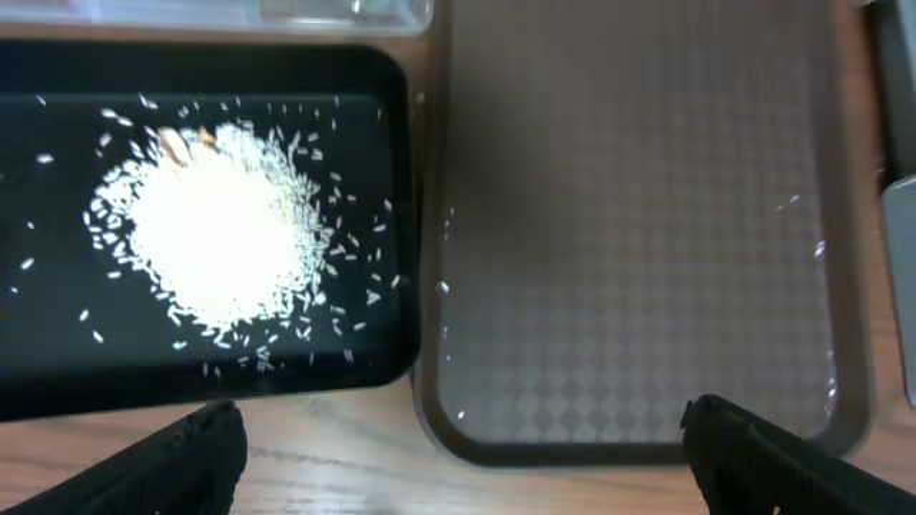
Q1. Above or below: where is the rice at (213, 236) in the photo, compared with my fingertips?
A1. Above.

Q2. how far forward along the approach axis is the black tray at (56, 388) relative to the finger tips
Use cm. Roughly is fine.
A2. 12

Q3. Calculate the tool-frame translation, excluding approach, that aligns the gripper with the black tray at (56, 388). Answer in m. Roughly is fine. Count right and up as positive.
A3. [-0.21, -0.10]

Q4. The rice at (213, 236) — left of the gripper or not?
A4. Yes.

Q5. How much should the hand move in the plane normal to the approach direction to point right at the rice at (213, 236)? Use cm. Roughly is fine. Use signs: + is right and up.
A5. [-14, -3]

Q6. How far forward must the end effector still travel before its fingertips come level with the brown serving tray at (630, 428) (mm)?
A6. 140

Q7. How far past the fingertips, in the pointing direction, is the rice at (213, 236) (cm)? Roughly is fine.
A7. 17

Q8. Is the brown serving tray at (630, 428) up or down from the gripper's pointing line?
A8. down

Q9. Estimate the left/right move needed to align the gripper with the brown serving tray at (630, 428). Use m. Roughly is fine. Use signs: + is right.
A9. +0.10

